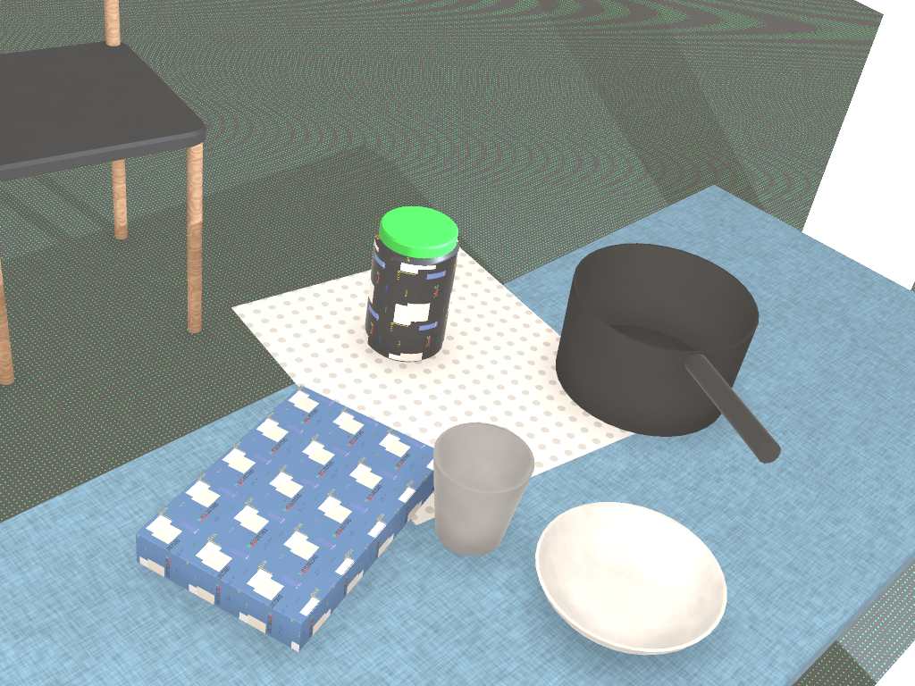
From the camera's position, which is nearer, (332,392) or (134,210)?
(332,392)

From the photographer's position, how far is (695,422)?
122.1cm

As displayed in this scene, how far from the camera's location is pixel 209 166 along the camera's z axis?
2.90 meters

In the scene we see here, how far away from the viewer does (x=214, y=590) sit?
952 mm

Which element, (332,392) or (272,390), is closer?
(332,392)

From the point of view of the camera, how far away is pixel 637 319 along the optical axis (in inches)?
53.59

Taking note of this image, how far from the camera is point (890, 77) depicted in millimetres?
2169

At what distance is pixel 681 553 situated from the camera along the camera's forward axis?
3.469ft

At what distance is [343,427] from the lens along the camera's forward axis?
1.11 meters

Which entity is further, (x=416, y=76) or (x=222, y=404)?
(x=416, y=76)

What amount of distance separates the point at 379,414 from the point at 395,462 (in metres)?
0.11

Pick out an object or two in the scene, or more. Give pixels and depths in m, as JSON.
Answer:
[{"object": "bowl", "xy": [630, 578], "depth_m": 1.049}, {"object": "jar", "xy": [411, 283], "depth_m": 1.188}]

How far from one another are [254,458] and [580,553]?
31.1 centimetres

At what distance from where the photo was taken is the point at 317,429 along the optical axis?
1.10 meters

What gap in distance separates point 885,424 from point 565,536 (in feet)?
1.50

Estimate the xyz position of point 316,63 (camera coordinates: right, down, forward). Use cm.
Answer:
(-42.2, -83.7, 346.0)

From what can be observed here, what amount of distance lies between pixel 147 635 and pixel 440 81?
275.6cm

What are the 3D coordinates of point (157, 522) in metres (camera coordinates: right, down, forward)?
(-0.254, 0.153, 0.978)
